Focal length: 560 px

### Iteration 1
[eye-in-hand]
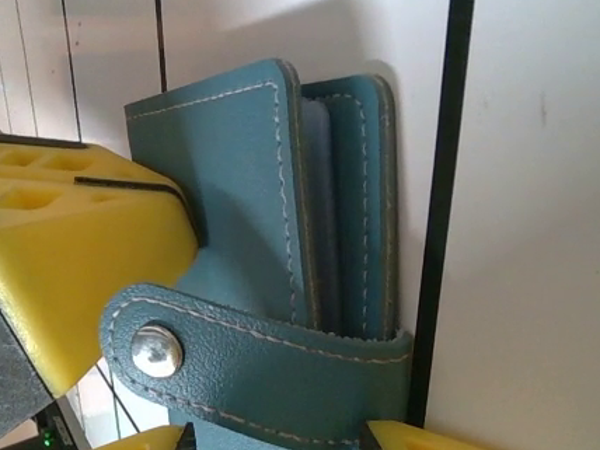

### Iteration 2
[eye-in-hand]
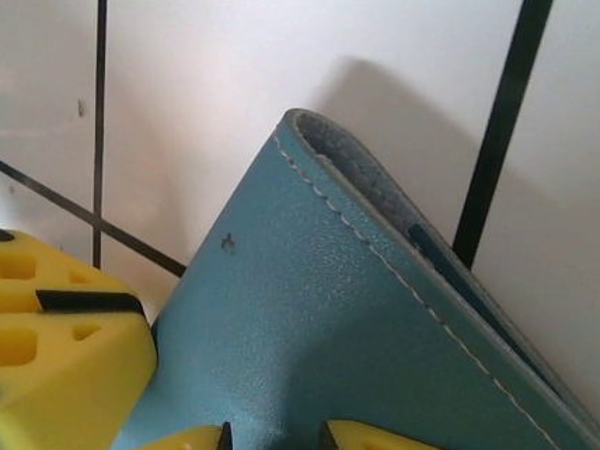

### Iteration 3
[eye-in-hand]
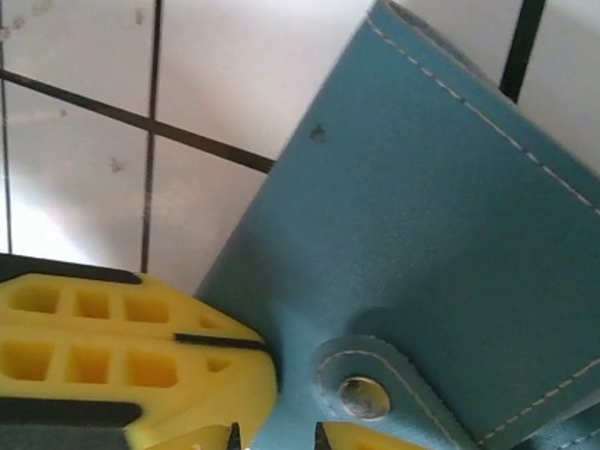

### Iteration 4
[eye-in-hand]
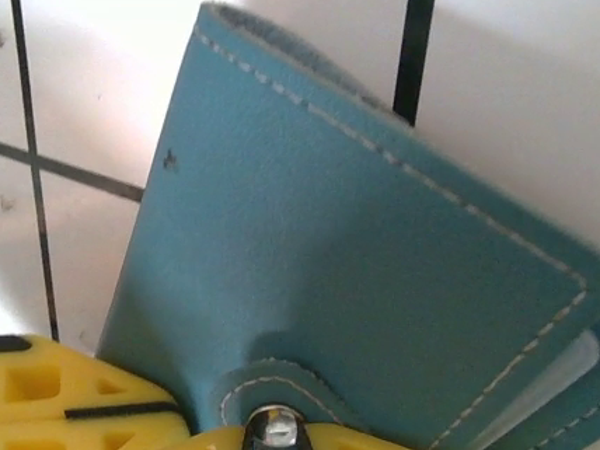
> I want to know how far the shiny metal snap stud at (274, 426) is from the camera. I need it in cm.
9.0 cm
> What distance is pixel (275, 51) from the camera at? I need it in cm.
7.7 cm
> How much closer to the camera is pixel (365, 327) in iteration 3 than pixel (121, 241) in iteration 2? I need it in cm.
4.1 cm
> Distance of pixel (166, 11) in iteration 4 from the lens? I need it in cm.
10.5 cm
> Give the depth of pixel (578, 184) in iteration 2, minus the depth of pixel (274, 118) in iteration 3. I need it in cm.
-5.8 cm
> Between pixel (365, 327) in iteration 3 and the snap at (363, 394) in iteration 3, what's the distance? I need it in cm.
1.3 cm
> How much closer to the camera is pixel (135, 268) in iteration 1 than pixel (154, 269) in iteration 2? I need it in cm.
3.7 cm
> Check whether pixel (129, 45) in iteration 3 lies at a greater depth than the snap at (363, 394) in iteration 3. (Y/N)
Y
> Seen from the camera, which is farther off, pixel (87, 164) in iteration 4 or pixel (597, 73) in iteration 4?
pixel (87, 164) in iteration 4
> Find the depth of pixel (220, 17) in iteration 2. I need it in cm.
11.0 cm
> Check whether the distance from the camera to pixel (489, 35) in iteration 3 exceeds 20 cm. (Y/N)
N
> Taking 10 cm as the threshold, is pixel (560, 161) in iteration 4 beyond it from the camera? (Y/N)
N
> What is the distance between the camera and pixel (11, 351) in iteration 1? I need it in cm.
9.3 cm
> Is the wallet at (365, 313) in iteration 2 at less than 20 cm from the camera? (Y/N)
Y
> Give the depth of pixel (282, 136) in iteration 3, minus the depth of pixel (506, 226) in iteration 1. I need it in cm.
6.1 cm
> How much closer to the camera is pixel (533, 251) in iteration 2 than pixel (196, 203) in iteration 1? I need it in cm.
3.1 cm
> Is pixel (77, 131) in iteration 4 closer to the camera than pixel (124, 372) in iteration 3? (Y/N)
N
